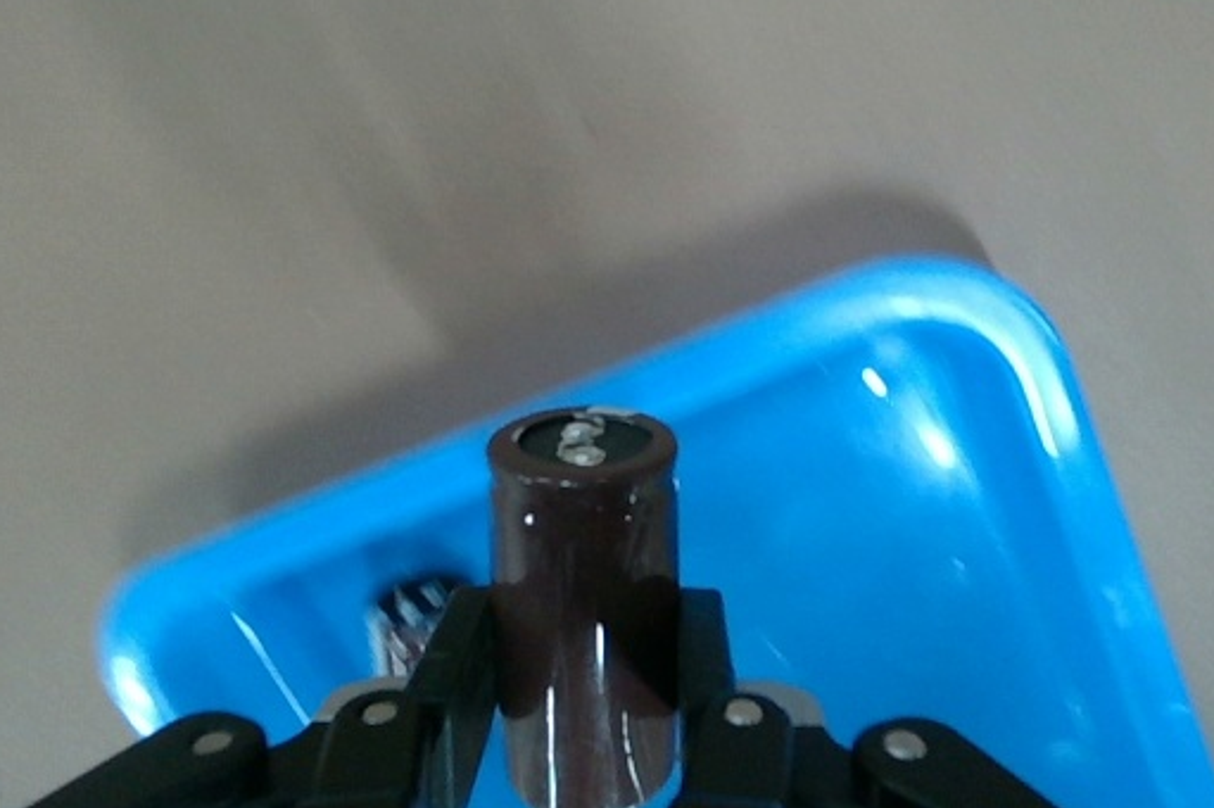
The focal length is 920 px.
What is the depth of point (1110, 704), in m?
0.235
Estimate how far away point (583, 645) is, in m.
0.141
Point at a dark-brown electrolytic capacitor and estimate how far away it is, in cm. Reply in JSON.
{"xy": [585, 581], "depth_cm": 13.8}
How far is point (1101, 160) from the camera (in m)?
0.220
